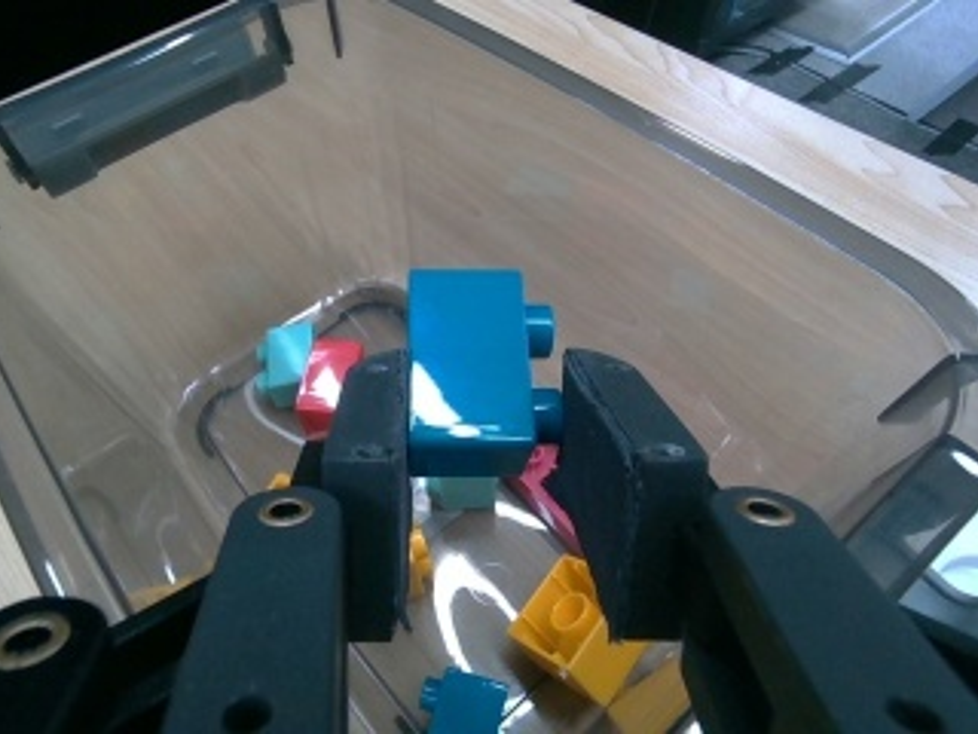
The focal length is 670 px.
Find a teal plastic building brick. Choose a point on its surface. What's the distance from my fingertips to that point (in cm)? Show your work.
Where the fingertips would meet: pixel (484, 405), depth ≈ 11.2 cm
Teal plastic building brick: pixel (288, 344), depth ≈ 27.2 cm
Ahead = object depth − fingertip depth = 27.2 − 11.2 = 16.0 cm
Right of the fingertips ≈ -6.7 cm
Down from the fingertips ≈ -1.6 cm
Straight-line distance = √(ahead² + right² + down²) = √(16.0² + (-6.7)² + (-1.6)²) = 17.4 cm
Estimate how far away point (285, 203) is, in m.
0.269
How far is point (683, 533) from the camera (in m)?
0.074
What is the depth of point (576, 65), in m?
0.407
